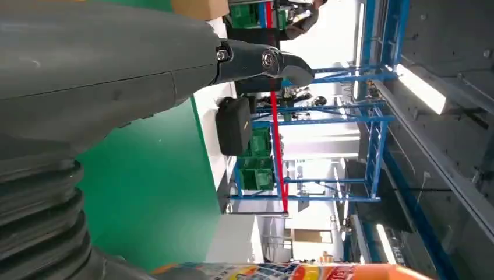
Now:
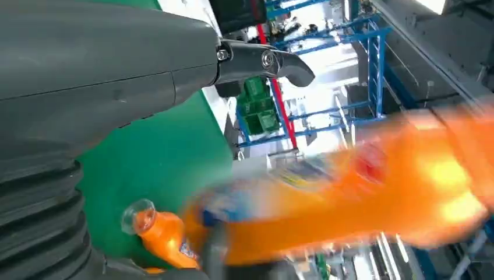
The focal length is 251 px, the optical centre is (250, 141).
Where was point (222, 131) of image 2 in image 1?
[216, 185]
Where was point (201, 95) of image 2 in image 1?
[203, 149]
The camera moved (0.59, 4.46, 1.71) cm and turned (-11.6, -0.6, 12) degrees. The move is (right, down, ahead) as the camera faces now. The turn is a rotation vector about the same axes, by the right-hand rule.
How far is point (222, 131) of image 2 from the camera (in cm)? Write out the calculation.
Match in image 1: (216, 185)
Lens distortion: small
Without the rotation = (216, 185) rotated by (11.6, 0.6, -12) degrees = (224, 140)
Parallax in y = 140 − 131 = 9 px, too small to triangulate
Depth ≈ 104.5 cm
